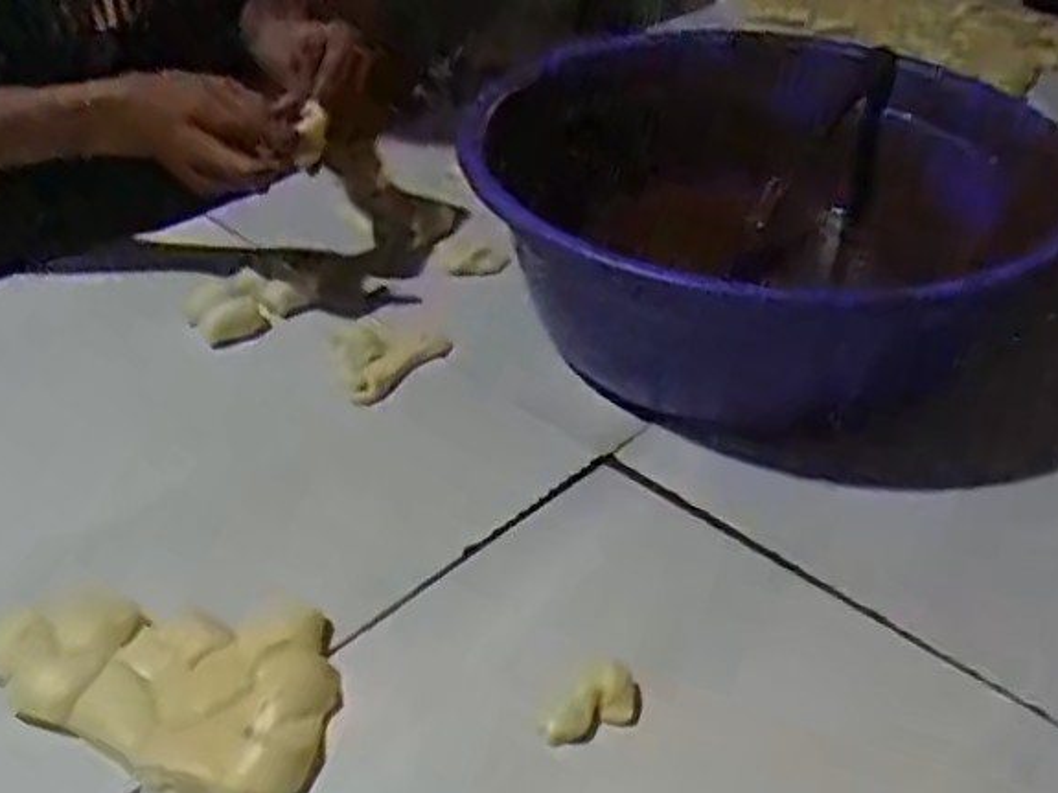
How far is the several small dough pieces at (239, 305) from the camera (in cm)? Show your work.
Opposite edges: (205, 341), (306, 290)
Physical span: about 8.6 cm
Span in pixels = sqrt((306 - 205)^2 + (341 - 290)^2) = 113 px
Focal length: about 1030 px
Distance = focal length * physical span / span in pixels = 1030 * 8.6 / 113 = 78.4 cm
